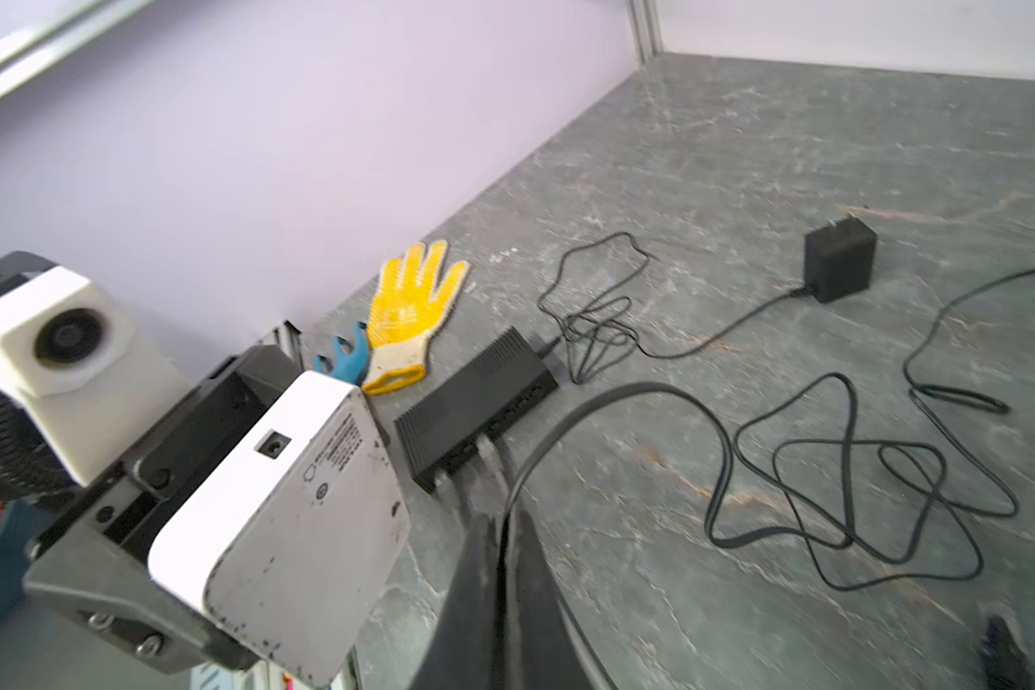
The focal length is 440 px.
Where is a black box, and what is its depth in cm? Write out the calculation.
Pixel: (839, 248)
Opposite edges: (828, 226), (852, 292)
Size in the image = sqrt((852 - 828)**2 + (292 - 226)**2) = 70 px
Physical size ~ 5.1 cm
Distance from the camera = focal length * physical size / size in the image = 440 * 5.1 / 70 = 32.1 cm
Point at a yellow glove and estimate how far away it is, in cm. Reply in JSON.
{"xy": [410, 307], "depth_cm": 54.2}
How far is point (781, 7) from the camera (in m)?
0.535
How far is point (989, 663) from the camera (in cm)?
19.0
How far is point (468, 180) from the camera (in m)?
0.709
